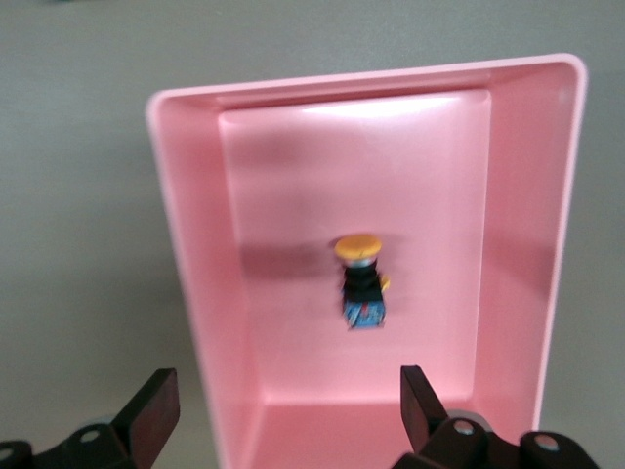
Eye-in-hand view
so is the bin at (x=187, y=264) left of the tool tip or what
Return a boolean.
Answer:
True
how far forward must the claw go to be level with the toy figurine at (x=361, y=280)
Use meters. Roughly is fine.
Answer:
Approximately 0.17 m.
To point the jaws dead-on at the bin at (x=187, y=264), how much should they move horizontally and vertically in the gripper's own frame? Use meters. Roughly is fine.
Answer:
Move 0.07 m to the left and 0.03 m up.
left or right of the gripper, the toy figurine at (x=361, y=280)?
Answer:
The toy figurine at (x=361, y=280)? right.
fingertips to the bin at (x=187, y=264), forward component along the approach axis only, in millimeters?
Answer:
The bin at (x=187, y=264) is 97 mm ahead.
